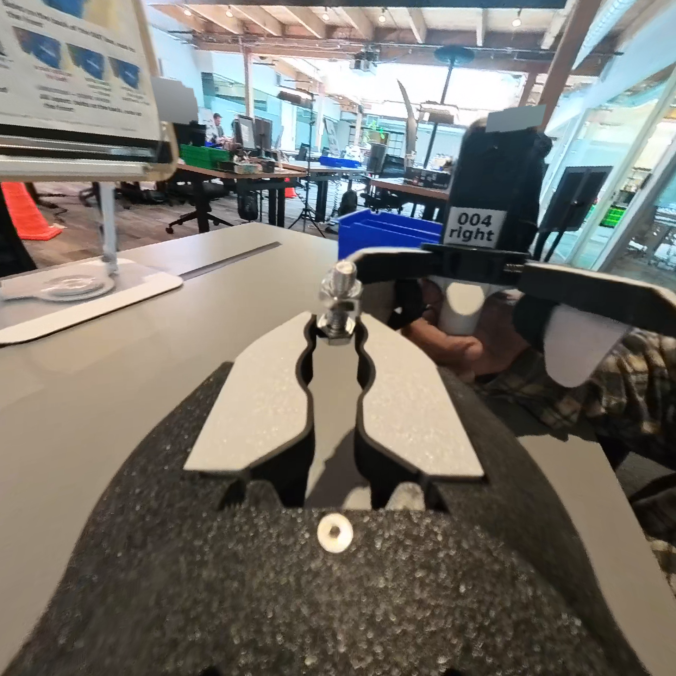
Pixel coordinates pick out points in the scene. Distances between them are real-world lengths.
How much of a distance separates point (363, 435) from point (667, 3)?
22.701ft

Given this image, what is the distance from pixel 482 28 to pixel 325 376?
23.374 ft

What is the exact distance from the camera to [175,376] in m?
0.282

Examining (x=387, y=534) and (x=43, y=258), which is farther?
(x=43, y=258)

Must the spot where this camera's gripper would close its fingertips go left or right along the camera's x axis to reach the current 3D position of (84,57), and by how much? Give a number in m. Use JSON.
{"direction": "left", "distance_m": 0.271}

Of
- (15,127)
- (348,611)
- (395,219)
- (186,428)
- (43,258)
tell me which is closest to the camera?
(348,611)

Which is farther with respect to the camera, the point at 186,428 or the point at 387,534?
the point at 186,428

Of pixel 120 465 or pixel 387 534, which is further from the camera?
pixel 120 465

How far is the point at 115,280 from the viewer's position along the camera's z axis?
42.4cm

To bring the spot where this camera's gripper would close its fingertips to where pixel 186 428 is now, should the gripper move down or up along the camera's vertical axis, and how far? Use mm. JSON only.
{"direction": "down", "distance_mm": 33}

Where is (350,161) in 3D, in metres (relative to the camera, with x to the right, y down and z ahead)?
(0.192, -2.796, 4.483)

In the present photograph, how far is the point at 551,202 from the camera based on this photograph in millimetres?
1429

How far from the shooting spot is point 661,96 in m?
3.259

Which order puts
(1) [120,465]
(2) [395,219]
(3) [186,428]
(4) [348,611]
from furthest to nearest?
(2) [395,219], (1) [120,465], (3) [186,428], (4) [348,611]

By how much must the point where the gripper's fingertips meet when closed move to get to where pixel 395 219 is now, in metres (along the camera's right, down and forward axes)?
(0.142, -0.279, 0.548)

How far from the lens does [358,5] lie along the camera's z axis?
3269mm

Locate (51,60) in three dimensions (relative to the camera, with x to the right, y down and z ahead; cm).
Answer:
(-28.5, -27.6, 28.2)

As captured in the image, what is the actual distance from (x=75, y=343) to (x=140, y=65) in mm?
351

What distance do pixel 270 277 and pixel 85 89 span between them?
1.010 feet

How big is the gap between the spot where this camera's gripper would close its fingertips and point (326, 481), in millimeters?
138

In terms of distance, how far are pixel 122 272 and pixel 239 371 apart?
1.603 feet

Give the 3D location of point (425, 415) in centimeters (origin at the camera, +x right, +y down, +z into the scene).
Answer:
(2.4, 2.1, 7.7)

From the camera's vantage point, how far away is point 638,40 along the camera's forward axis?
13.462 ft

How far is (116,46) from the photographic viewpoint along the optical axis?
328 mm

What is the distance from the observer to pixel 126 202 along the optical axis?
3.789 metres

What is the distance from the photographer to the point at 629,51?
13.987 ft

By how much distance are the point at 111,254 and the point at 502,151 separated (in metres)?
0.517
